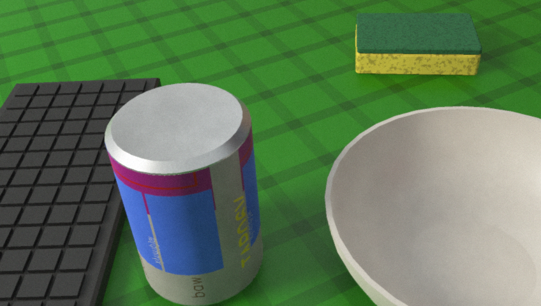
> Guess how far the spot at x=226, y=120 is from the lens.
281 millimetres
> Who's farther from the camera here, the can @ x=189, y=190 or the sponge @ x=416, y=44?
the sponge
> How much more distant than the spot at x=220, y=139 is the spot at x=499, y=203?
98 millimetres
> How much is the distance from the can @ x=189, y=190 to the sponge @ x=416, y=44?
302 millimetres
